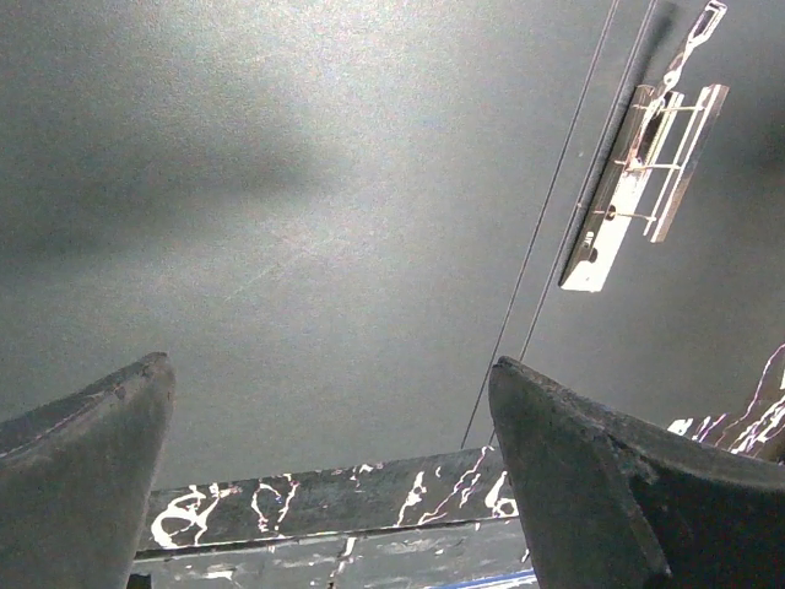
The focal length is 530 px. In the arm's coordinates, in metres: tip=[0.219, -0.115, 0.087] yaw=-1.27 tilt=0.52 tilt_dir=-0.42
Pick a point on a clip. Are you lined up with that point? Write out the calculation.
Clip: at (653, 111)
Going straight down, the gripper lands at: (268, 264)
Error right in the picture ≈ 0.173 m
Error up in the picture ≈ 0.051 m
Picture right, in the arm's axes = (cos(yaw), sin(yaw)) = (cos(-1.27), sin(-1.27)) = (0.296, -0.955)
Picture up, in the arm's axes = (-sin(yaw), cos(yaw)) = (0.955, 0.296)
Move = error right * picture right + error up * picture up = 0.173 * (0.296, -0.955) + 0.051 * (0.955, 0.296) = (0.100, -0.150) m
New position = tip + move = (0.219, -0.115) + (0.100, -0.150) = (0.319, -0.265) m
Distance to move = sqrt(0.100^2 + (-0.150)^2) = 0.180 m
Lined up (within 0.02 m)? 0.180 >= 0.02, so no
